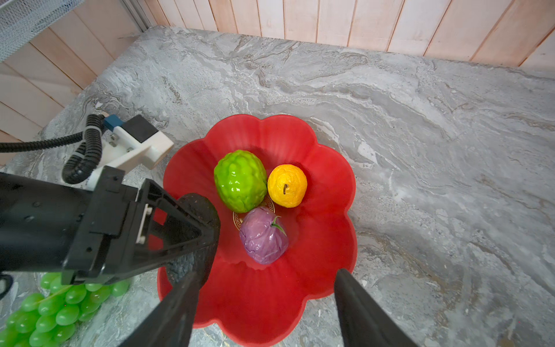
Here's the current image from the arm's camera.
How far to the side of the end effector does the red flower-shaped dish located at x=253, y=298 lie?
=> left 0.4 inches
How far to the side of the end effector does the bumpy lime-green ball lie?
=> left 1.0 inches
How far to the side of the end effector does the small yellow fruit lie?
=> right 1.1 inches
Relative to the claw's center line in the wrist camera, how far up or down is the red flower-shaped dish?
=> down 4.8 inches
